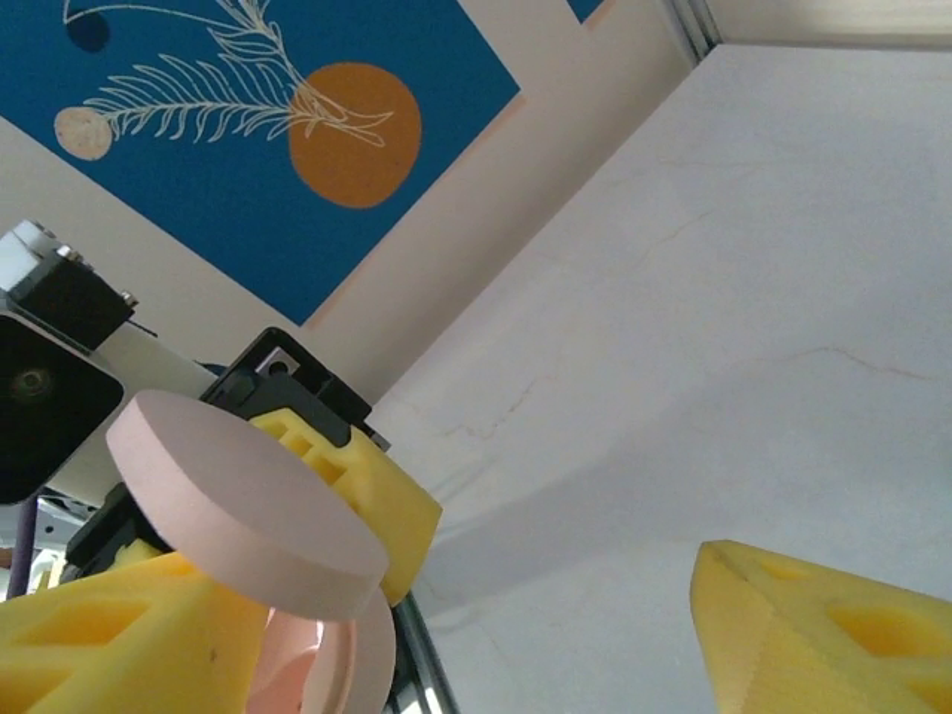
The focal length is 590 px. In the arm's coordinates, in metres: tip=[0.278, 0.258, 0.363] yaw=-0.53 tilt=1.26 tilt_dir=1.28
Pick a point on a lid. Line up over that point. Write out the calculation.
Lid: pixel (223, 491)
Going straight down, the gripper lands: below the image
Error right in the image ≈ -0.009 m
Error up in the image ≈ -0.003 m
Image right, in the arm's axes = (cos(yaw), sin(yaw)) = (cos(-0.53), sin(-0.53)) = (0.863, -0.506)
Image up, in the arm's axes = (-sin(yaw), cos(yaw)) = (0.506, 0.863)
Move = error right * image right + error up * image up = -0.009 * (0.863, -0.506) + (-0.003) * (0.506, 0.863) = (-0.009, 0.002) m
New position = tip + move = (0.278, 0.258) + (-0.009, 0.002) = (0.269, 0.260) m
Distance to move = sqrt((-0.009)^2 + 0.002^2) = 0.009 m
Lined up to begin with (within 0.02 m)? 0.009 < 0.02, so yes
